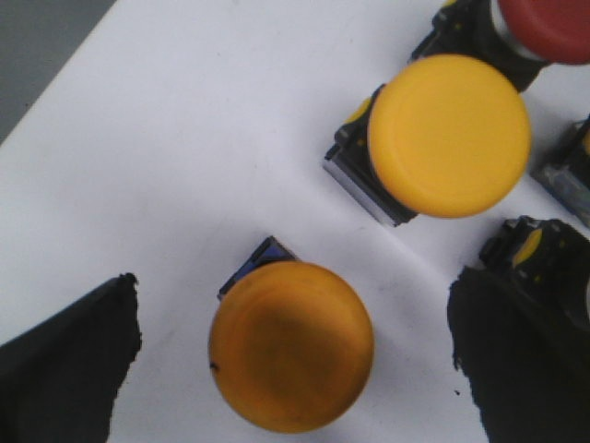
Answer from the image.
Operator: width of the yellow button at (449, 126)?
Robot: 0.037 m wide.
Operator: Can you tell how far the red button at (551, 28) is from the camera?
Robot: Approximately 0.108 m.
